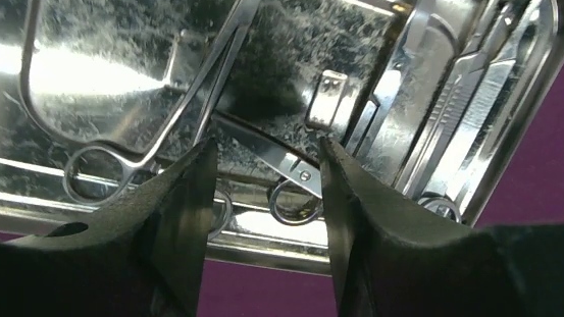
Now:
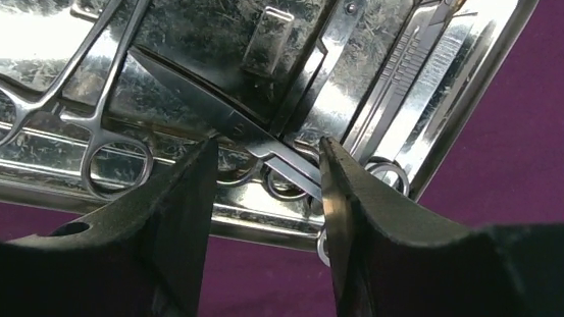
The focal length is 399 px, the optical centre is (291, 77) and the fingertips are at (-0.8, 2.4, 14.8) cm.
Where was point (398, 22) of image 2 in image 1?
[440, 73]
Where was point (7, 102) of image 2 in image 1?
[115, 163]
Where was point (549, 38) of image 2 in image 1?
out of view
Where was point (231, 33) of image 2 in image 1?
[295, 94]
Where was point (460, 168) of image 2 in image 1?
[511, 198]
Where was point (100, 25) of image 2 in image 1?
[189, 97]
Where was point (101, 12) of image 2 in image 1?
[189, 86]
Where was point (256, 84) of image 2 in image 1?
[318, 135]
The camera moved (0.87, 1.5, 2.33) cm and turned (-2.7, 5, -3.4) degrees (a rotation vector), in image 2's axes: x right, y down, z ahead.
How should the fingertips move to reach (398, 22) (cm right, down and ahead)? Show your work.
In image 1: (440, 73)
Lens distortion: small
Without the rotation = (440, 73) rotated by (2.7, -5, 3.4) degrees = (402, 62)
Disparity in y = 62 - 22 = 40 px
Pixels from centre = 62 - 77 = -15 px
Depth = (focal length * move down - pixels from centre * move ahead) / disparity = (399 * 1.5 - (-15) * 2.33) / 40 = (598.5 - (-34.95)) / 40 = 633.45 / 40 = 15.8 cm
Right of the camera = (x - centre x) * depth / focal length = (398 - 291) * 15.8 / 399 = 4.2 cm
Down from the camera = (y - centre y) * depth / focal length = (22 - 77) * 15.8 / 399 = -2.2 cm
Offset = (right, down, depth) - fingertips = (4.2, -2.2, 15.8) - (-0.8, 2.4, 14.8) = (5.0, -4.6, 1.0) cm
Is that point where the fingertips would close? no
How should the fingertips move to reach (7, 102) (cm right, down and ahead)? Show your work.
In image 1: (115, 163)
Lens distortion: small
Without the rotation = (115, 163) rotated by (2.7, -5, 3.4) degrees = (69, 135)
Disparity in x = 69 - 7 = 62 px
Pixels from centre = 69 - 291 = -222 px
Depth = (focal length * move right - pixels from centre * move ahead) / disparity = (399 * 0.87 - (-222) * 2.33) / 62 = (347.13 - (-517.26)) / 62 = 864.39 / 62 = 13.9 cm
Right of the camera = (x - centre x) * depth / focal length = (7 - 291) * 13.9 / 399 = -9.9 cm
Down from the camera = (y - centre y) * depth / focal length = (102 - 77) * 13.9 / 399 = 0.9 cm
Offset = (right, down, depth) - fingertips = (-9.9, 0.9, 13.9) - (-0.8, 2.4, 14.8) = (-9.1, -1.5, -0.9) cm
Is that point where the fingertips would close? no
